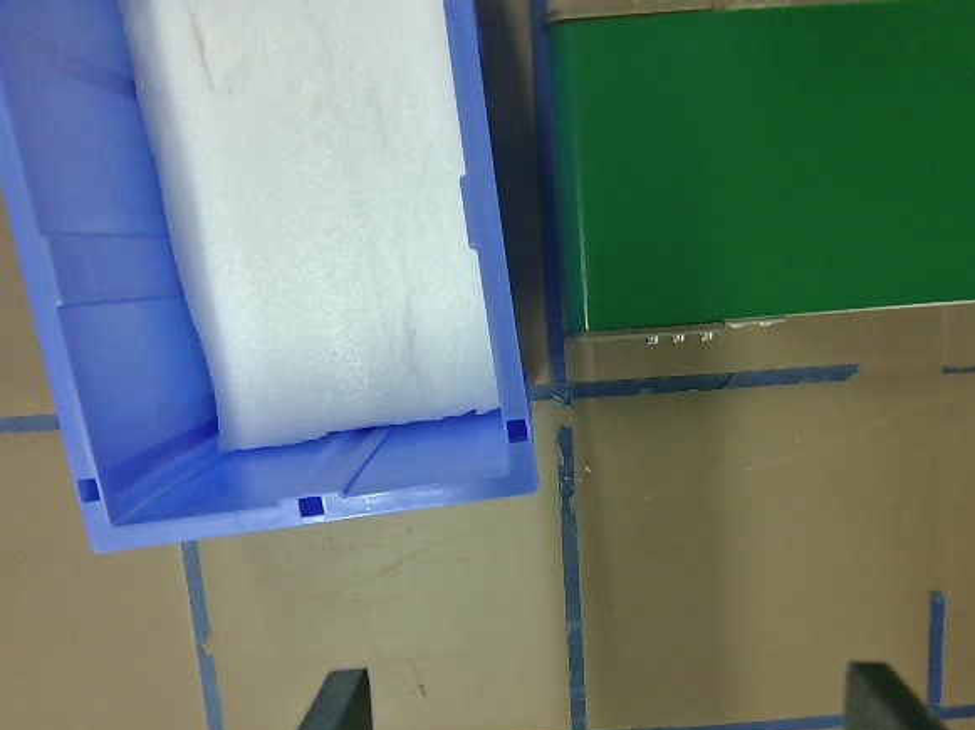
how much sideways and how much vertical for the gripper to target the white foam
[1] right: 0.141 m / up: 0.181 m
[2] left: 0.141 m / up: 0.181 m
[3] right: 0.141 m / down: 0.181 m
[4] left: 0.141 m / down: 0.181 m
2

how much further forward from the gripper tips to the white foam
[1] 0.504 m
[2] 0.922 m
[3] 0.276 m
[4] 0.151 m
3

